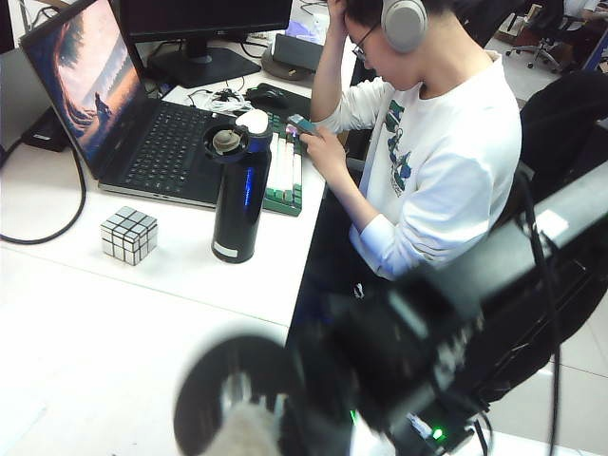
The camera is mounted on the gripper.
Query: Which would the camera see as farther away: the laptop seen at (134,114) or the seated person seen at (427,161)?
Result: the laptop
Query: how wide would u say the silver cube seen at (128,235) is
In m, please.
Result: 0.089 metres
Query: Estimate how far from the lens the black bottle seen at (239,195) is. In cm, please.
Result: 65.0 centimetres
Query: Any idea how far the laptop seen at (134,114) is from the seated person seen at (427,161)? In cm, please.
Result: 65.2 centimetres
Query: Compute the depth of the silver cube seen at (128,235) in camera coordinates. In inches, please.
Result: 25.2 inches
